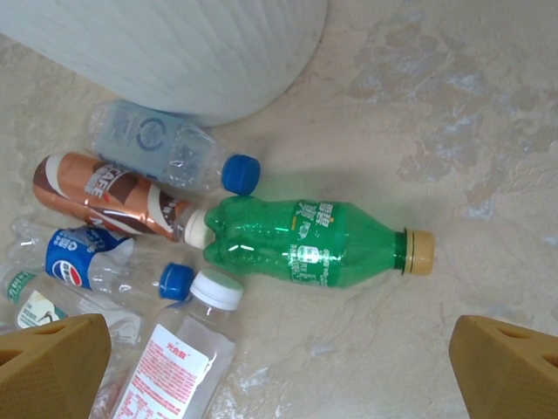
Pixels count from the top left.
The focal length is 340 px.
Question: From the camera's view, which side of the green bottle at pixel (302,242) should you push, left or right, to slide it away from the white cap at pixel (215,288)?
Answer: left

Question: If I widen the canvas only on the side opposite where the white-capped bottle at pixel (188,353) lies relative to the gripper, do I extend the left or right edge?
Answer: right

